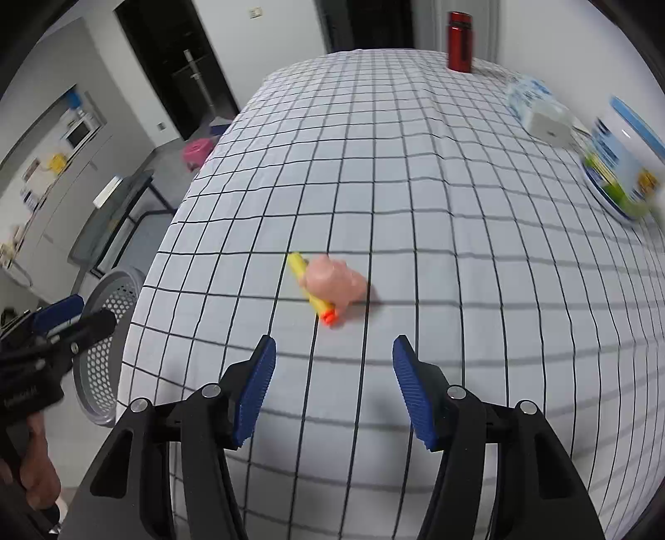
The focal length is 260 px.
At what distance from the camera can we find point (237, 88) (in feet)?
5.582

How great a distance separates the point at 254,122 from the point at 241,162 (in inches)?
5.61

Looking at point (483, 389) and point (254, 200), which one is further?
point (254, 200)

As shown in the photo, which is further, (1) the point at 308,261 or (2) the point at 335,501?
(1) the point at 308,261

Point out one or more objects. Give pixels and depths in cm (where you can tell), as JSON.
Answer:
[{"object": "grey mesh waste basket", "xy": [99, 374]}, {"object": "small pink pig toy", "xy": [335, 282], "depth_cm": 17.0}]

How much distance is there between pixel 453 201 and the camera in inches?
9.15

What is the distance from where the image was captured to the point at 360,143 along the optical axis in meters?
0.301

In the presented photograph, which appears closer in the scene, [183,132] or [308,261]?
[308,261]

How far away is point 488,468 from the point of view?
12.3cm

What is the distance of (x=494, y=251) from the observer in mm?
200

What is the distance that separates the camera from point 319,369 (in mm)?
184

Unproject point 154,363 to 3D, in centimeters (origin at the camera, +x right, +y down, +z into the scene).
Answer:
(-18.4, 8.2, 20.5)

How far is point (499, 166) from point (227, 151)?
0.409 meters

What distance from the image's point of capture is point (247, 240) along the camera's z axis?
0.831 feet

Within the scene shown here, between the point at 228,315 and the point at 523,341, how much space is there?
0.837ft

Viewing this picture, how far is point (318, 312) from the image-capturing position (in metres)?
0.196

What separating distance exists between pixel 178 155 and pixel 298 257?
2.756 metres

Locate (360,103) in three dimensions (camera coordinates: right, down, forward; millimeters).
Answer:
(45, -314, 364)
